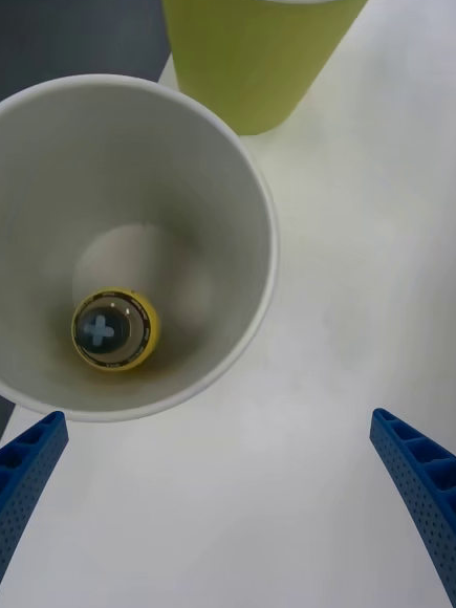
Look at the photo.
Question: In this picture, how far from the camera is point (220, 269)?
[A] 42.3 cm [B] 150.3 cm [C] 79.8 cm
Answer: [A]

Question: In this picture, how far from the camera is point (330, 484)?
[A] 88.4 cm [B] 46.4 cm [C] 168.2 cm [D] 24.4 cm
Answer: [B]

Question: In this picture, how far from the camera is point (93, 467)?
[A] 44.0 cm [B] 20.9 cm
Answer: [A]

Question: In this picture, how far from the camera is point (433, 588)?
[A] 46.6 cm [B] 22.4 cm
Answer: [A]

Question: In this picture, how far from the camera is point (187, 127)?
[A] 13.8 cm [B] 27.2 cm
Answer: [B]

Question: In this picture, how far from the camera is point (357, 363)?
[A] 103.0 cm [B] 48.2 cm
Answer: [B]

